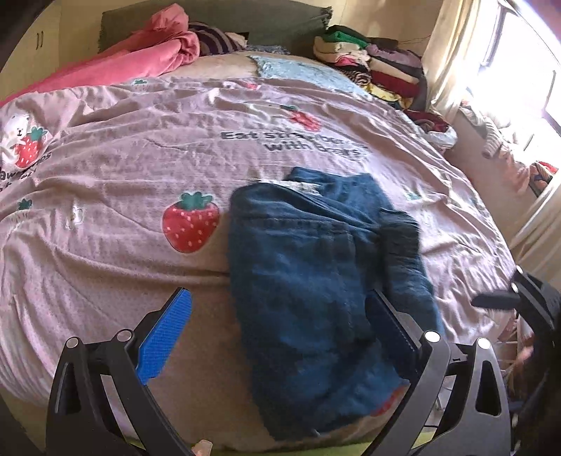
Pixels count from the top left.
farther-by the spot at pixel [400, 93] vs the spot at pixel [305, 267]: 120.7 cm.
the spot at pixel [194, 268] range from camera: 15.9 cm.
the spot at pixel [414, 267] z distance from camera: 13.6 cm.
